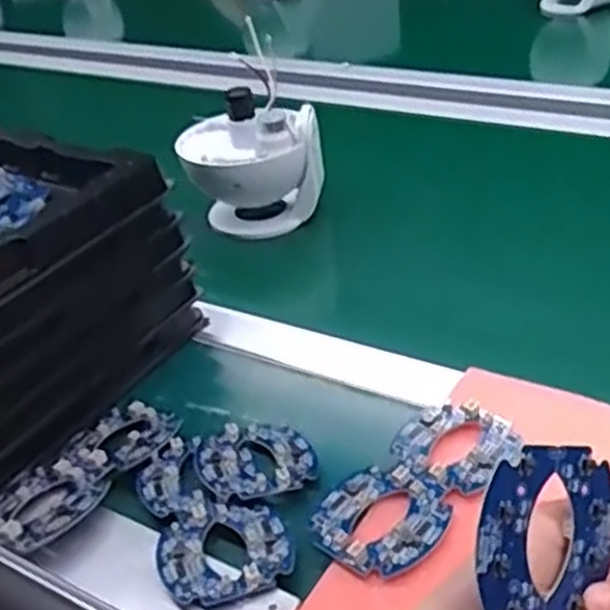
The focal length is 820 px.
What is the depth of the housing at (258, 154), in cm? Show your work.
Opposite edges: (244, 86), (245, 239)
Physical size ≈ 13.3 cm
Size in the image = sqrt((245 - 244)^2 + (239 - 86)^2) = 153 px
Distance from the camera = focal length * physical size / size in the image = 820 * 13.3 / 153 = 71.3 cm
